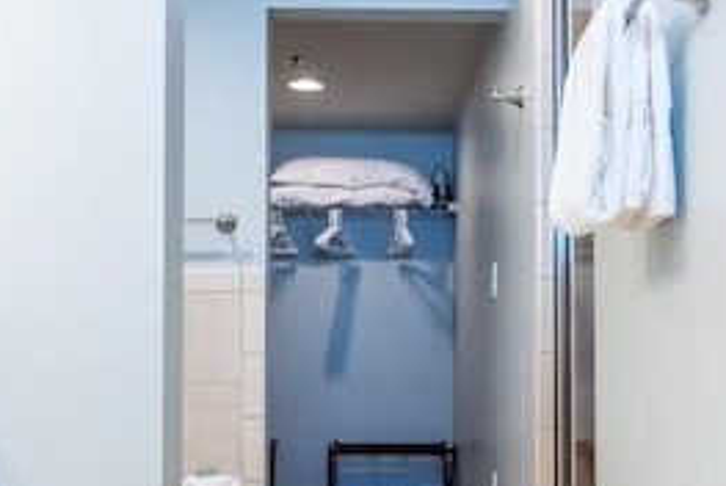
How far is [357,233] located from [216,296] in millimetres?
2559

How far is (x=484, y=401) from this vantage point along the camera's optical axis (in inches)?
161

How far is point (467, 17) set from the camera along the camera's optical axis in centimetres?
357

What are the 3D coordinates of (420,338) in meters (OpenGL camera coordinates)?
(0.36, -0.59, -5.83)

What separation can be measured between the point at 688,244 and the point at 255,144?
2272 millimetres

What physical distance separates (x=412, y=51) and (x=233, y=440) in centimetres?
209

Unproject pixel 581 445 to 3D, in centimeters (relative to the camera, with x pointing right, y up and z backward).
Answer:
(59, -55, -250)

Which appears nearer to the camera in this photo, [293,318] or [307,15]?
[307,15]

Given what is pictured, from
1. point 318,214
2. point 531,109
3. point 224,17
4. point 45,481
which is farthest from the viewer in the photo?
point 318,214

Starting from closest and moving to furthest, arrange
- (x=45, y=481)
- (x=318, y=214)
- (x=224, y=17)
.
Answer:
(x=45, y=481) < (x=224, y=17) < (x=318, y=214)

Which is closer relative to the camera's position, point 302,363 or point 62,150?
point 62,150

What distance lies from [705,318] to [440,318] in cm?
458

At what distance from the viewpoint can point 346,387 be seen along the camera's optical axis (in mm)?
5808

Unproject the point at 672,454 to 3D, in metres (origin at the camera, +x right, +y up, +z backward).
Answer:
(0.46, -0.32, -1.39)

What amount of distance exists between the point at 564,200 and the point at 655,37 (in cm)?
27

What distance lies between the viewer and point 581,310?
2.55 metres

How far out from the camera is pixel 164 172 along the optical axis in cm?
167

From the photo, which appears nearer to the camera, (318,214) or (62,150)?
(62,150)

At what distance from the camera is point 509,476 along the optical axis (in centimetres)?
327

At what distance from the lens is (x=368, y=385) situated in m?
5.80

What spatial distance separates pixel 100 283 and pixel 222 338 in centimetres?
170

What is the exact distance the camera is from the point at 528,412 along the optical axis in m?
2.85

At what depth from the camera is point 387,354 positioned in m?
5.82
